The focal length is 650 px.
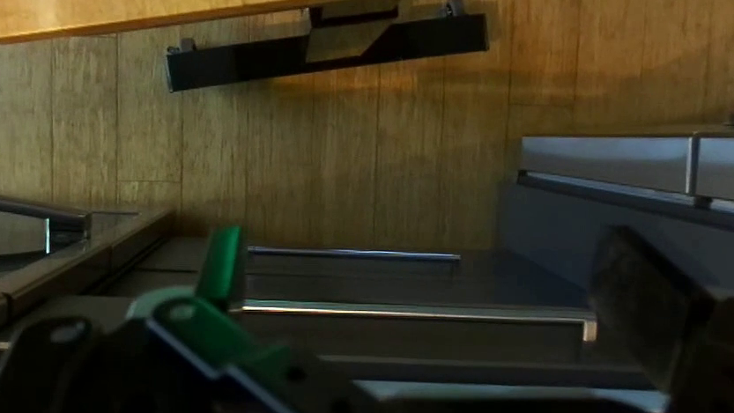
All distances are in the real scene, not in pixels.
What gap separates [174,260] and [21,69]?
2.365ft

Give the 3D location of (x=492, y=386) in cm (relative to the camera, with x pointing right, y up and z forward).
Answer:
(9.8, -14.3, 53.6)

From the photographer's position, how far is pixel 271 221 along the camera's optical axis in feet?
5.086

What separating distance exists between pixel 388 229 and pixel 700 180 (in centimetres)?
82.4

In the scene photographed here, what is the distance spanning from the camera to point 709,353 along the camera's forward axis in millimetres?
105

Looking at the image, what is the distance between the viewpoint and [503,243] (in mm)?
1528

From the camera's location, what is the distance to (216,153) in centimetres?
152.2

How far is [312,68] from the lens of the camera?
1.454m

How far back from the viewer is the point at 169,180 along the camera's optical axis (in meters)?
1.515

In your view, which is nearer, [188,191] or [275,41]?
[275,41]

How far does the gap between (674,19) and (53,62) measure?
148.3 cm

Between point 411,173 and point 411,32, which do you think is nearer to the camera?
point 411,32

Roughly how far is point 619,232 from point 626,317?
2.1 cm

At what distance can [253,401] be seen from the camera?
88mm

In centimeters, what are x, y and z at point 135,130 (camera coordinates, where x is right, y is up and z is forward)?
(-55.6, 18.2, 149.6)

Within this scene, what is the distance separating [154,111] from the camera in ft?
4.909

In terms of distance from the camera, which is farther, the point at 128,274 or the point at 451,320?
the point at 128,274
